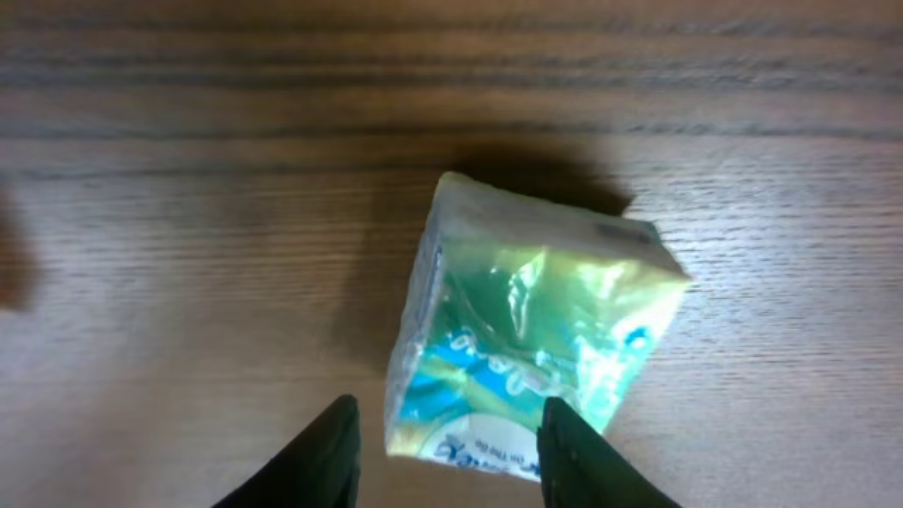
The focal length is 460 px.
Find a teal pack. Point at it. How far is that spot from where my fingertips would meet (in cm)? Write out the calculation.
Where the fingertips would meet: at (446, 420), depth ~ 9.5 cm
Teal pack: at (550, 281), depth ~ 9.2 cm
Ahead = object depth - fingertip depth = 9.2 - 9.5 = -0.3 cm
Right of the fingertips ~ 2.1 cm
Down from the fingertips ~ -2.9 cm
Distance = sqrt(ahead**2 + right**2 + down**2) = sqrt((-0.3)**2 + 2.1**2 + (-2.9)**2) = 3.6 cm
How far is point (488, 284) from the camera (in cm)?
9.3
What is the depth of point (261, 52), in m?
0.090
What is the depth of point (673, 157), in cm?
10.2
